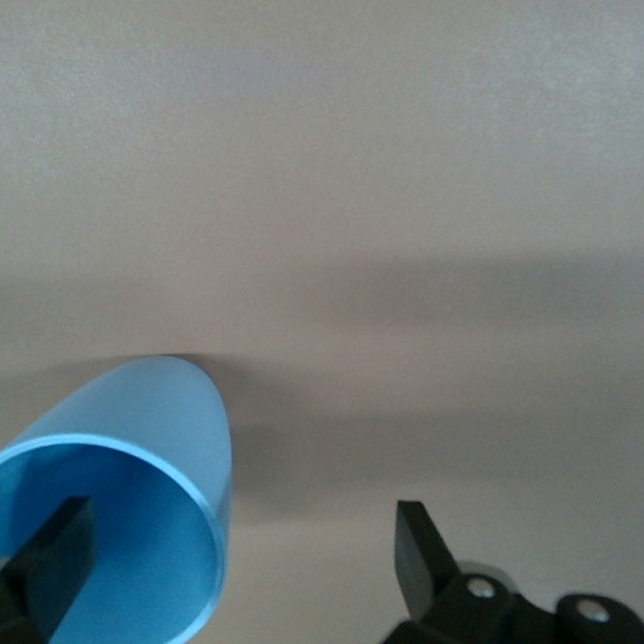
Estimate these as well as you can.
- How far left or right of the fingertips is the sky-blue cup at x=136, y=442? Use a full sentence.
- To be in line with the sky-blue cup at x=136, y=442, the fingertips should slide 0.030 m to the left.
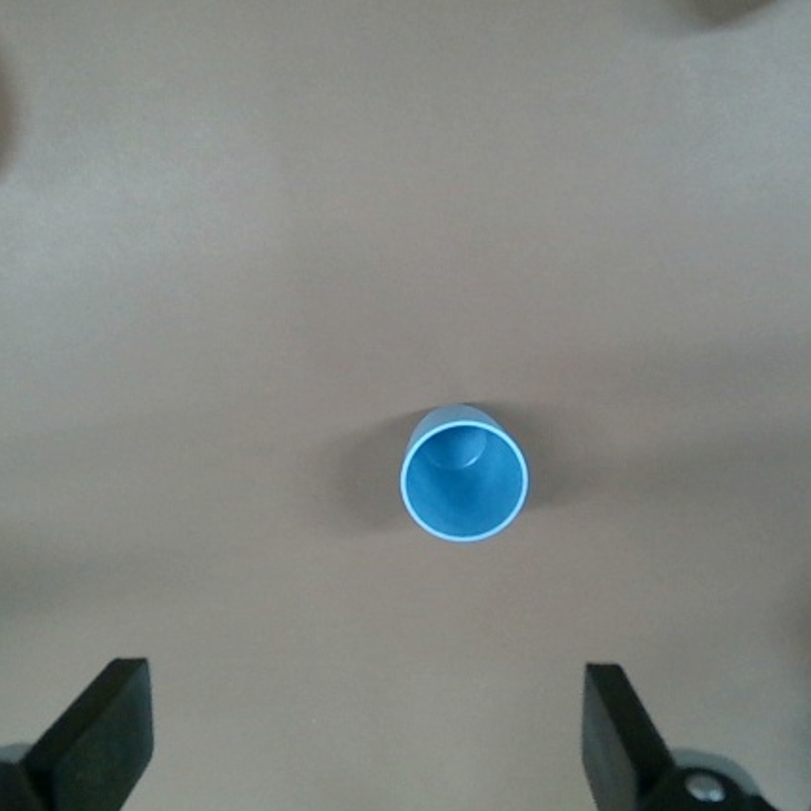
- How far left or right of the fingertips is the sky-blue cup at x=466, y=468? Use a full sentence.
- To be in line with the sky-blue cup at x=466, y=468, the fingertips should slide 0.047 m to the right.
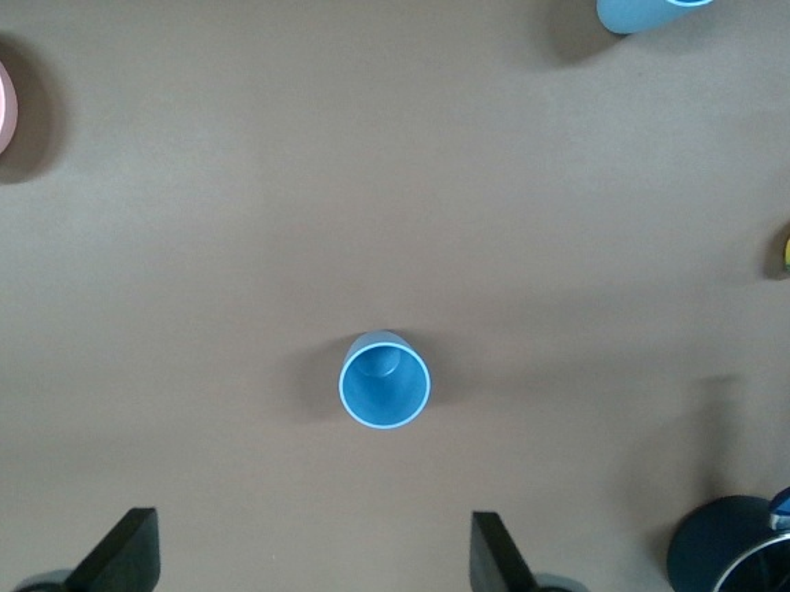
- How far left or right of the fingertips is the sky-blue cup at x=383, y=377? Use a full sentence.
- To be in line with the sky-blue cup at x=383, y=377, the fingertips should slide 0.044 m to the right.
